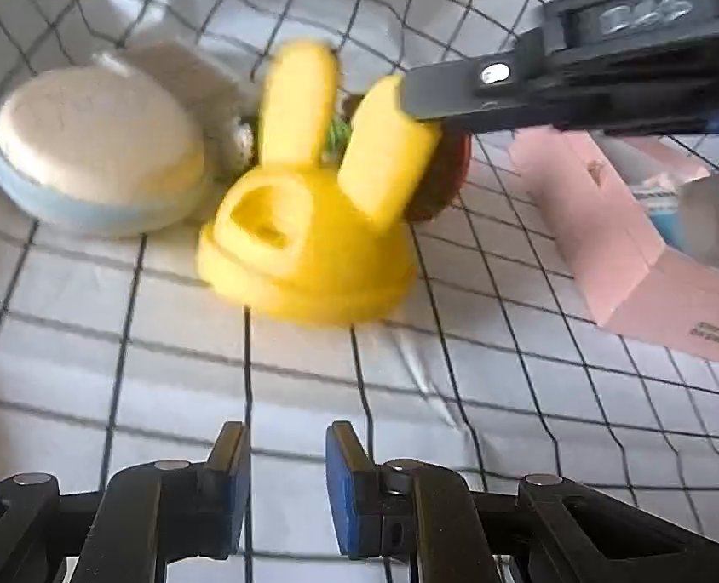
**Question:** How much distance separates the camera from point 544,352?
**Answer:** 327 mm.

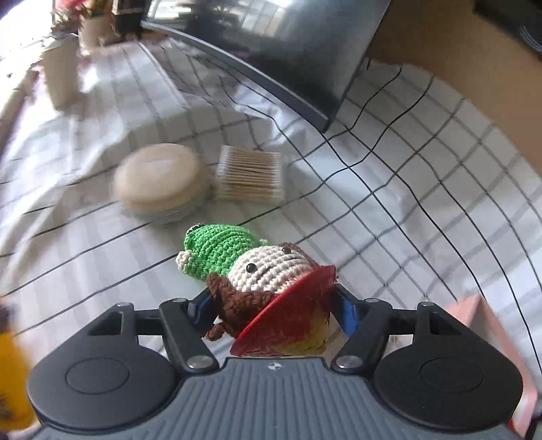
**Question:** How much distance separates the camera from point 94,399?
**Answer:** 34 mm.

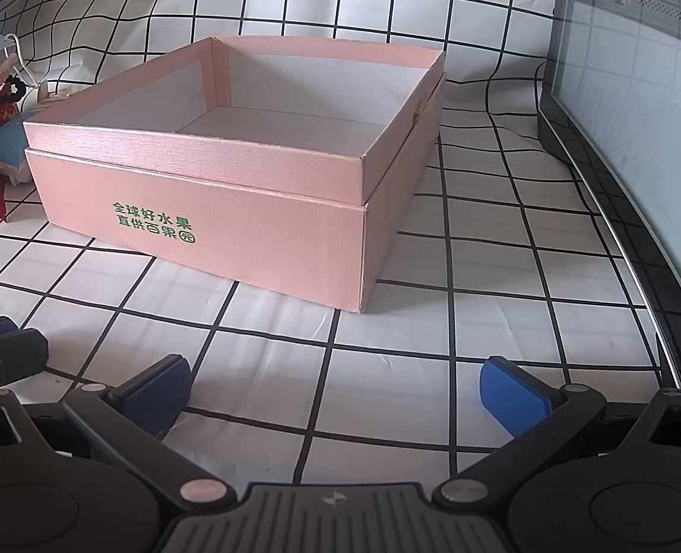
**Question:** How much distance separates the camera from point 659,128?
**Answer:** 156 mm.

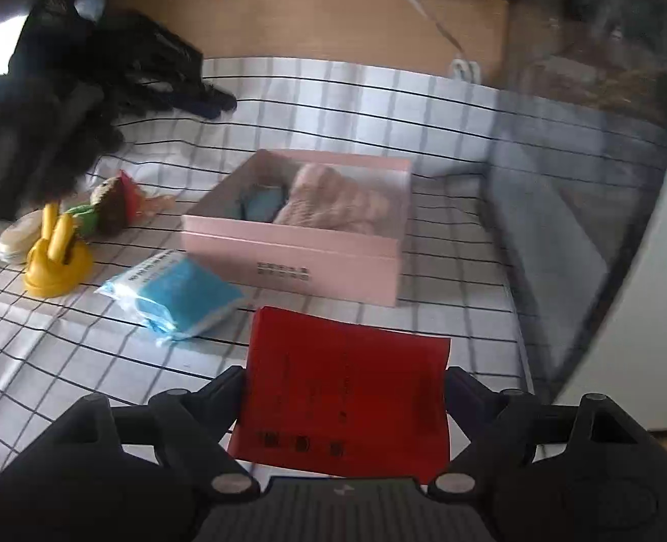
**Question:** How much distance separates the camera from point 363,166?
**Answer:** 452 mm.

